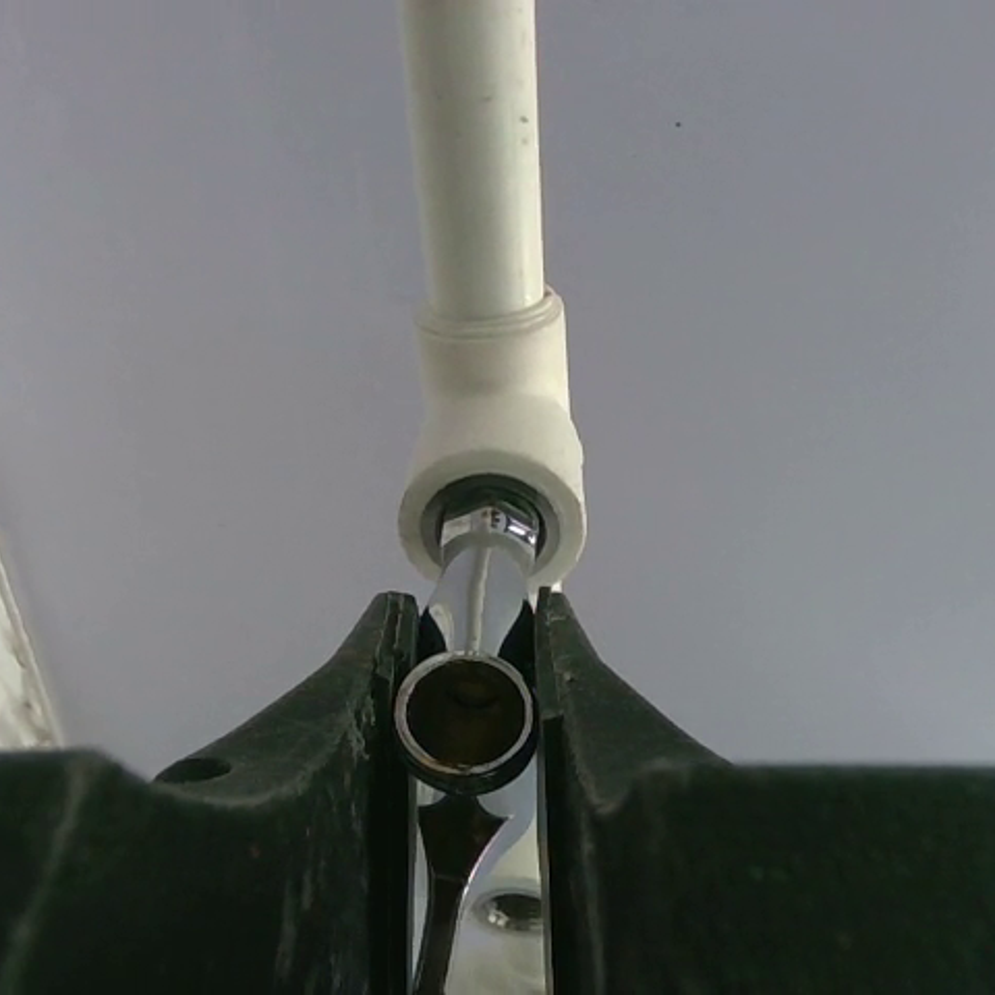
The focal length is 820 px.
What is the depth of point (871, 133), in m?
0.47
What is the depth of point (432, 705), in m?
0.11
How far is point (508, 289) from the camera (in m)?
0.16
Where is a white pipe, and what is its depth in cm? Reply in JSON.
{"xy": [469, 50], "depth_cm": 13.6}
